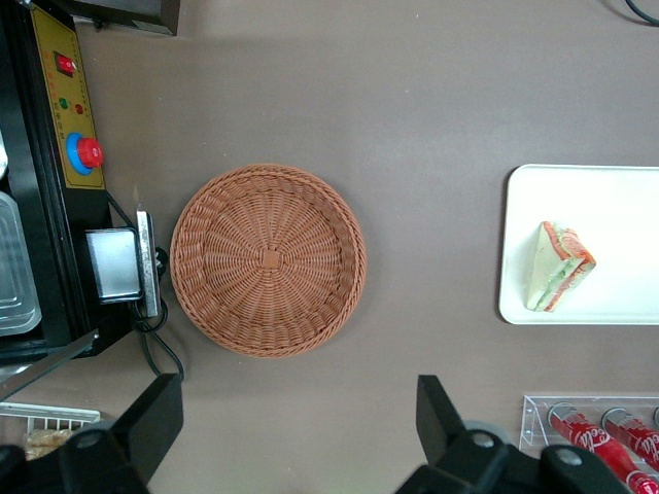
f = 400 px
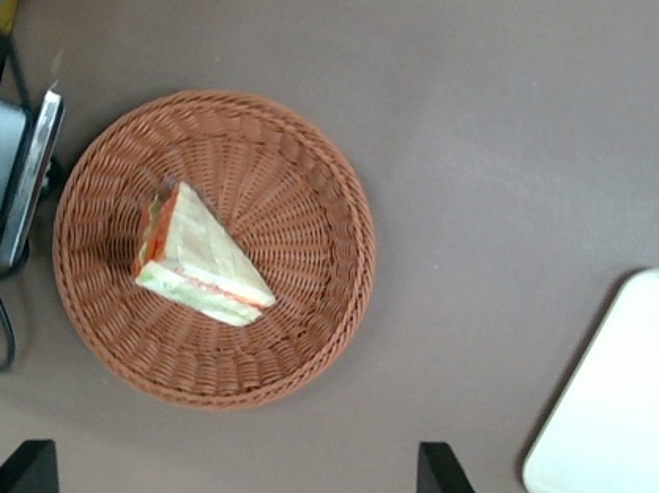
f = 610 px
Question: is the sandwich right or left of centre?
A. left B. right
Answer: A. left

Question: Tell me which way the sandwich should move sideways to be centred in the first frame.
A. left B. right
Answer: A. left

